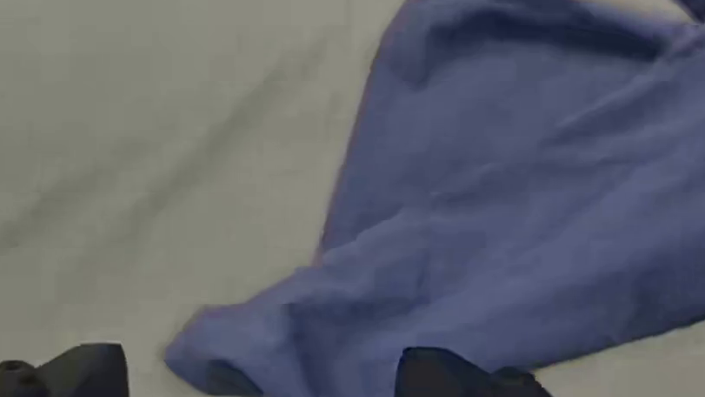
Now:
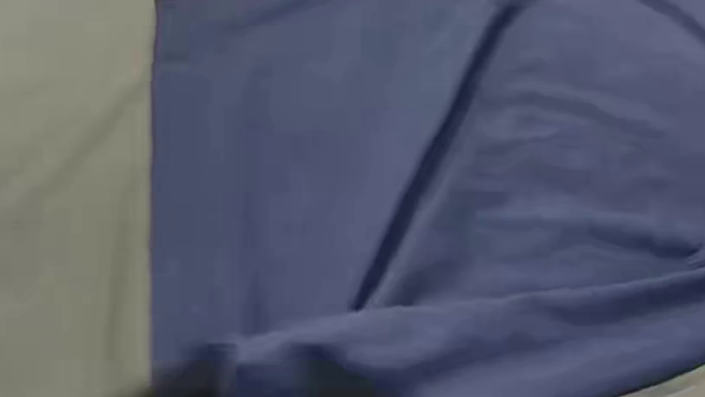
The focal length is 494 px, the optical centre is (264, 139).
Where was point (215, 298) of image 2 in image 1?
[377, 354]
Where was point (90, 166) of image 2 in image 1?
[210, 173]
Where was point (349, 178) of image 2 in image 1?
[517, 220]
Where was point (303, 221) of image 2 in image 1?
[473, 268]
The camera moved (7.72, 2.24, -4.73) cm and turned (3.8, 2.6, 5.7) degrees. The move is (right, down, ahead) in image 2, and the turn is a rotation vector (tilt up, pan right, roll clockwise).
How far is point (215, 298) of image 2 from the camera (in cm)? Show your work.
Match in image 1: (377, 354)
Lens distortion: too large to triangulate
Depth ≈ 24.8 cm
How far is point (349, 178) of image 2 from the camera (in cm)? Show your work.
Match in image 1: (517, 220)
Lens distortion: too large to triangulate
Depth ≈ 28.7 cm
